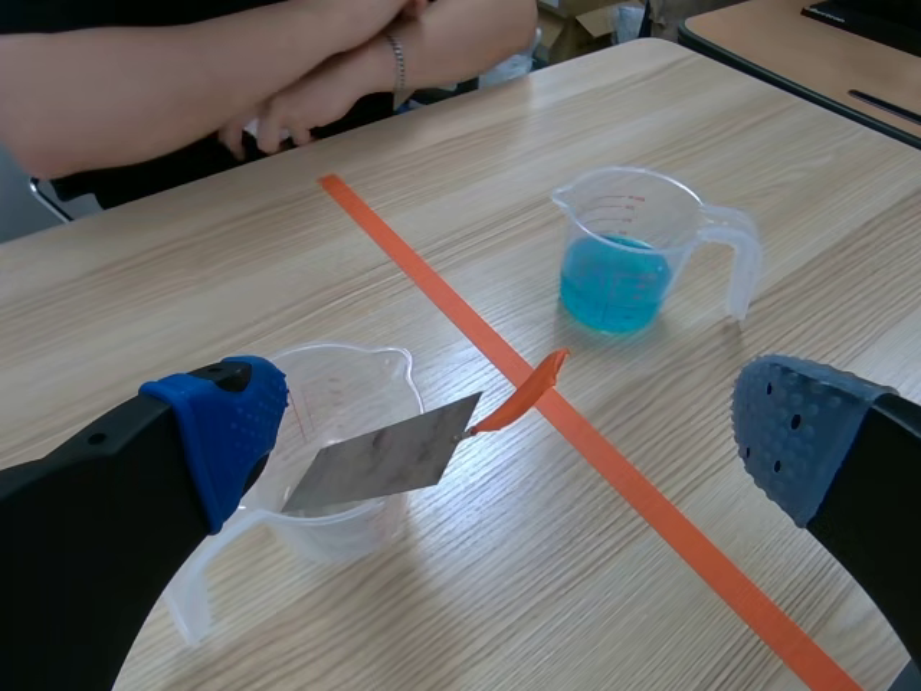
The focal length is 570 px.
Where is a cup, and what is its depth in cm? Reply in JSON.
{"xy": [638, 222], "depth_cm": 41.6}
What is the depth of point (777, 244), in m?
0.484
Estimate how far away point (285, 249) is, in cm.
45.9
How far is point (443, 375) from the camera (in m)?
0.381
